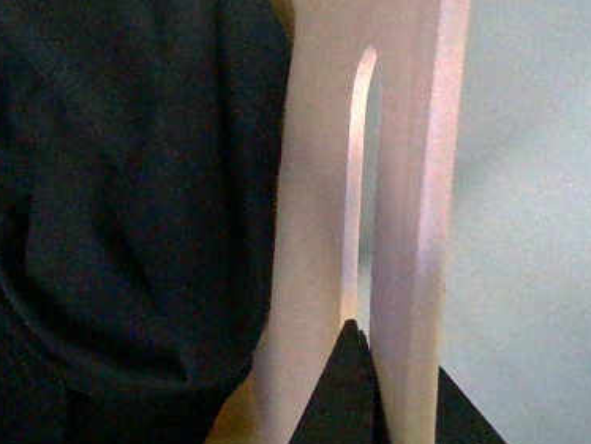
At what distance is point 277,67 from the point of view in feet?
0.623

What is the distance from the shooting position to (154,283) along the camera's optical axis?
0.192 m

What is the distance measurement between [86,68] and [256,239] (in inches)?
2.91

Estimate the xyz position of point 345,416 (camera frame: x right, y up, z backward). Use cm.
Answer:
(0.6, -2.3, -7.4)

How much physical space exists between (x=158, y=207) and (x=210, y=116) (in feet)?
0.102

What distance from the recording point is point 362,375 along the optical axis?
81 millimetres

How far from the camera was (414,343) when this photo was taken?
72 mm

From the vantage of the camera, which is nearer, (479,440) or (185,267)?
(479,440)

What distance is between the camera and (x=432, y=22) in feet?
0.221

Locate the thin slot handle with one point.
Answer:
(362, 125)

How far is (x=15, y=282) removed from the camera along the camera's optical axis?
0.207m

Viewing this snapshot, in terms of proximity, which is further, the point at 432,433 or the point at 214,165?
the point at 214,165

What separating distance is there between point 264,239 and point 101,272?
0.051 m

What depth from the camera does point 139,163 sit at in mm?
190

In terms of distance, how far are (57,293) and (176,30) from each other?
9.1 cm

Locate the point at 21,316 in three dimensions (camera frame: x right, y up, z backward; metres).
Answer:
(-0.089, -0.031, -0.207)

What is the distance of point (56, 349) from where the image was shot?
203mm
